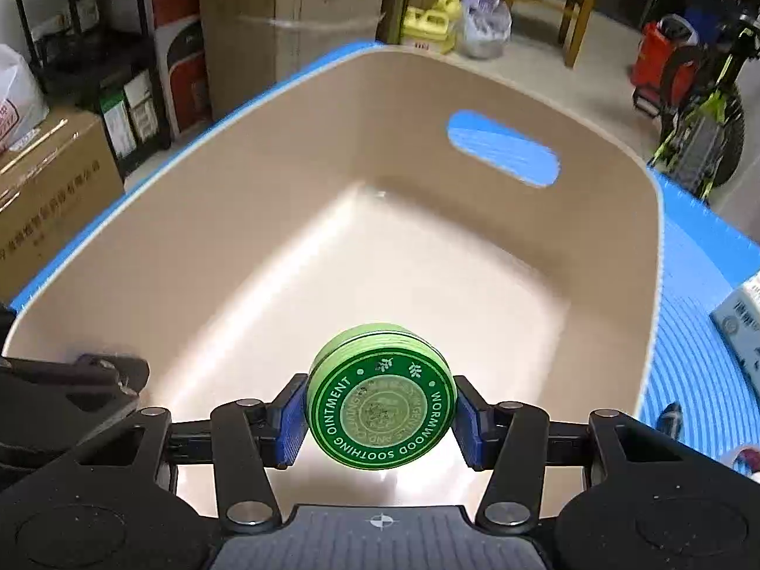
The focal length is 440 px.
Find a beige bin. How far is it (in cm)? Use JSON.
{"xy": [330, 209], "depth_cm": 31.3}
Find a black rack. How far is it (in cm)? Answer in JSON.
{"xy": [96, 61], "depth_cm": 71.5}
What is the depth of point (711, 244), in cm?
37.3
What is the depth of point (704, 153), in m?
0.458
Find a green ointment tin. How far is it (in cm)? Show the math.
Pixel: (382, 391)
Endpoints: (306, 396), (456, 396)
Size in the image = 456 - 306 = 150 px
True size ≈ 4.2 cm
Distance from the camera = focal length · true size / size in the image = 440 · 4.2 / 150 = 12.3 cm
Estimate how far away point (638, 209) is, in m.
0.215
